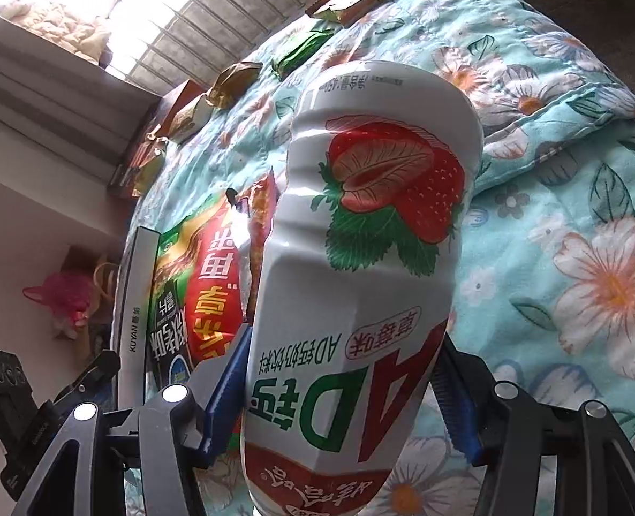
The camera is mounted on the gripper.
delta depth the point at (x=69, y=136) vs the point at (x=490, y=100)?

93.2cm

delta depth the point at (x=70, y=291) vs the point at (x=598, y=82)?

103.2cm

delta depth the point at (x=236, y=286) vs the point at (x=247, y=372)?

9.3cm

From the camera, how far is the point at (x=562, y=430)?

6.0cm

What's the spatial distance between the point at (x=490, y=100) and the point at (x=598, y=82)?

7.1cm

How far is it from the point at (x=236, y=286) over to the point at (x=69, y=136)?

148.6cm

